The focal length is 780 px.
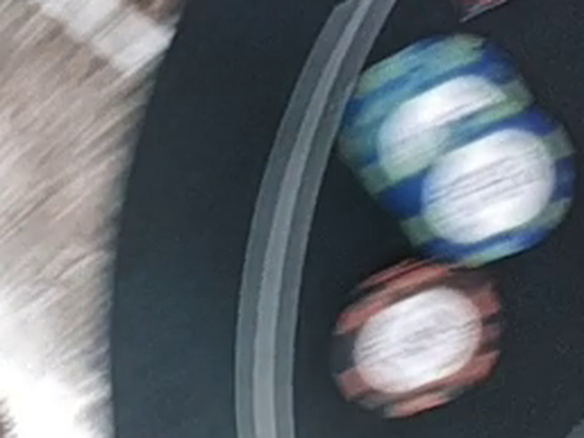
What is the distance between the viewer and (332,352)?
0.721ft

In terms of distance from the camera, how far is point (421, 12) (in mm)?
216

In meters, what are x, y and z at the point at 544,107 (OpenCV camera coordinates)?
(0.076, -0.032, 0.223)

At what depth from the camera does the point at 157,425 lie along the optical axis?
21.6 centimetres

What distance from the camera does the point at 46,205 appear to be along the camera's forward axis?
0.209 meters

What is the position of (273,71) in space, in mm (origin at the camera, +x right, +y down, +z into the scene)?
(-5, -41, 212)

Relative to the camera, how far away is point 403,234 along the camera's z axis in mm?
219

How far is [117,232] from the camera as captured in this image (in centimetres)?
21.0

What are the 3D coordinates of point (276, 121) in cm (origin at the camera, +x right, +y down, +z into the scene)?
(-0.4, -2.7, 21.3)

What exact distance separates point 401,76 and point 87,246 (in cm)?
9.8

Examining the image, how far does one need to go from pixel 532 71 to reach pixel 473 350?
0.082 m

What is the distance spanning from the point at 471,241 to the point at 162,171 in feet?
0.280

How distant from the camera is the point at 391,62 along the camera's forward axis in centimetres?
20.9

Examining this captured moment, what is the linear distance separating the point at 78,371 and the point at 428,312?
0.326 ft

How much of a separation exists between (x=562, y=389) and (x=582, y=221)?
0.168ft

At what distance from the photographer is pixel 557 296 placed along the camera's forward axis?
0.227m

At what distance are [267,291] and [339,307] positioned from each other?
21mm

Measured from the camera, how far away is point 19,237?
0.209 metres
